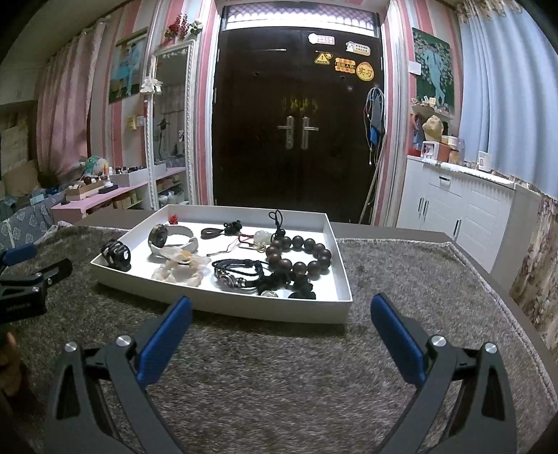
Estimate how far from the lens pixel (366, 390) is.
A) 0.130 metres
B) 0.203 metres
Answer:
A)
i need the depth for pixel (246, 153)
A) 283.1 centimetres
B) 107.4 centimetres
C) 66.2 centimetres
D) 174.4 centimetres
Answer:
D)
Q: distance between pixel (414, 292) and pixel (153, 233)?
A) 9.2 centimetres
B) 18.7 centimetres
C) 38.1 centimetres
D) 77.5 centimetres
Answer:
C)
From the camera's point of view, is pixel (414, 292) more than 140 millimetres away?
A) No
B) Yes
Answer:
B)
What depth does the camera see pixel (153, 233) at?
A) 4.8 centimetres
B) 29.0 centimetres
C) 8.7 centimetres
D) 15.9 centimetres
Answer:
B)
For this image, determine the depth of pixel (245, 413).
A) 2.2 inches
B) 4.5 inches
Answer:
B)
